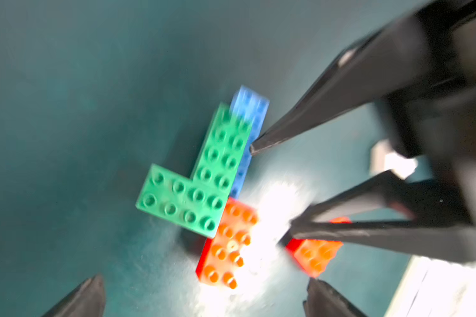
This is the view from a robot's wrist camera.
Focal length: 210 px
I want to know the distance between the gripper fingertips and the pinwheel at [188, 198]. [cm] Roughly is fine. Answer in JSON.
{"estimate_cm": 8}
